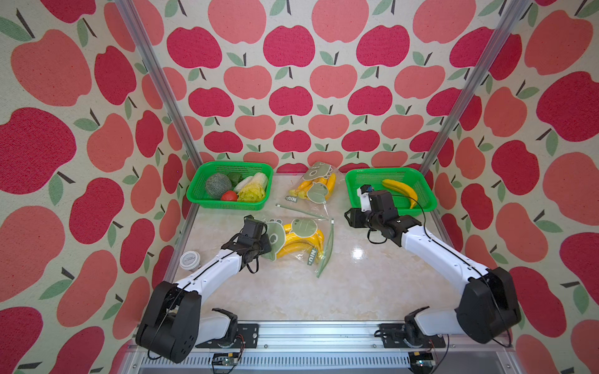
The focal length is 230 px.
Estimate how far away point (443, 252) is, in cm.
50.7
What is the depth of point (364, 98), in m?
0.965
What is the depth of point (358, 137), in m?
1.111
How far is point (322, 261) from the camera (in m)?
0.856
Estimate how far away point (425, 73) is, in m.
0.885
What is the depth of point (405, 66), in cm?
87.0
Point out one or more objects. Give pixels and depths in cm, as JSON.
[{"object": "zip-top bag with dinosaur print", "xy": [299, 238], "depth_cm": 88.5}, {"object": "bananas in far bag", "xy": [301, 191], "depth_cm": 108.9}, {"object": "yellow-green cabbage", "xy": [251, 189], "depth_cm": 102.9}, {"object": "green pepper", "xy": [235, 178], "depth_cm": 115.0}, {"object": "small white lidded bottle", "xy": [190, 261], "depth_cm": 85.5}, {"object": "aluminium base rail", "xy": [254, 347], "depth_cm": 73.0}]
